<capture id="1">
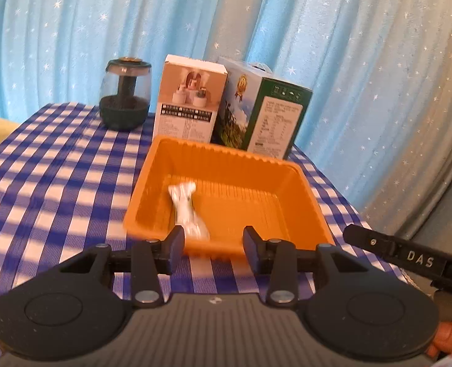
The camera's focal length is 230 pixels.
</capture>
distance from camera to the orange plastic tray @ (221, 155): 40.0 centimetres
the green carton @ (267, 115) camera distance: 43.2 centimetres
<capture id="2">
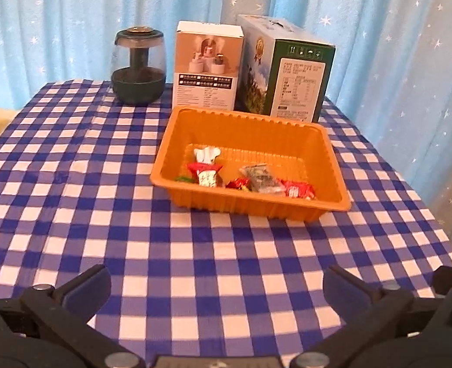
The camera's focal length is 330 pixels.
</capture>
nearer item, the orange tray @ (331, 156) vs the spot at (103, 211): the spot at (103, 211)
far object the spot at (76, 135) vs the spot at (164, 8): the spot at (164, 8)
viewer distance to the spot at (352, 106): 97.8 centimetres
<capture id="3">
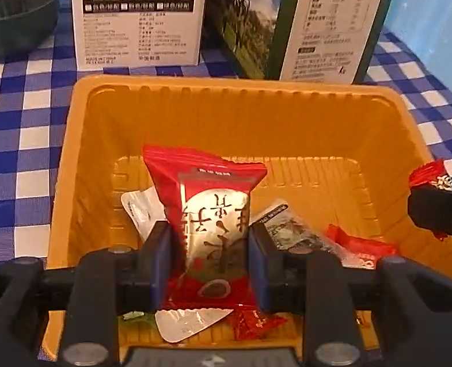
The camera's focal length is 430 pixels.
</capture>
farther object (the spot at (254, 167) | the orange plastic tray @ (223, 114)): the orange plastic tray @ (223, 114)
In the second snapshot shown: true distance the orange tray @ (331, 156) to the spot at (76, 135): 46.4 centimetres
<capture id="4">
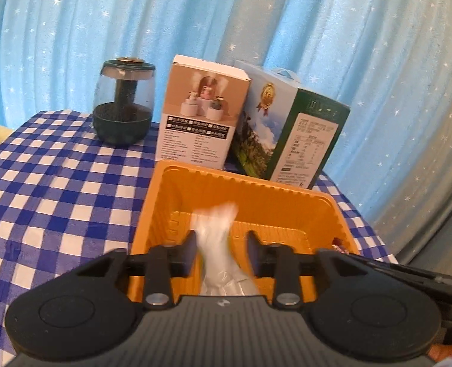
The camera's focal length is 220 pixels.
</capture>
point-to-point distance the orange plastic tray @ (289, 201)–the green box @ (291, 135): 10.2 centimetres
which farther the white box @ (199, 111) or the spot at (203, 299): the white box @ (199, 111)
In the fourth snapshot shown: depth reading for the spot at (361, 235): 38.7 centimetres
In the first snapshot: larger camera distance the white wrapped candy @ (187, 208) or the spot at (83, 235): the white wrapped candy @ (187, 208)
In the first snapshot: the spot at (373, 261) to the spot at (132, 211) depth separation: 13.0 centimetres
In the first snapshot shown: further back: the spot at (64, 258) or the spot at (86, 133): the spot at (86, 133)
